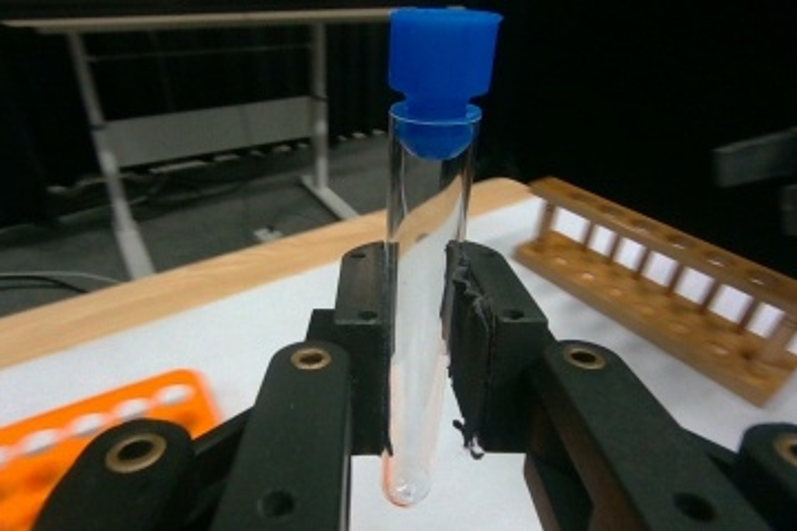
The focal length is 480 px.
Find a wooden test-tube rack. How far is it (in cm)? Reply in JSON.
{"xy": [751, 363], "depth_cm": 36.0}
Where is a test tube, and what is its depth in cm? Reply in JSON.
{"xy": [436, 36], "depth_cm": 6.2}
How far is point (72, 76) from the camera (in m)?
1.751
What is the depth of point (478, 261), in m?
0.094
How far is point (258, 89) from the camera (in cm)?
198.9
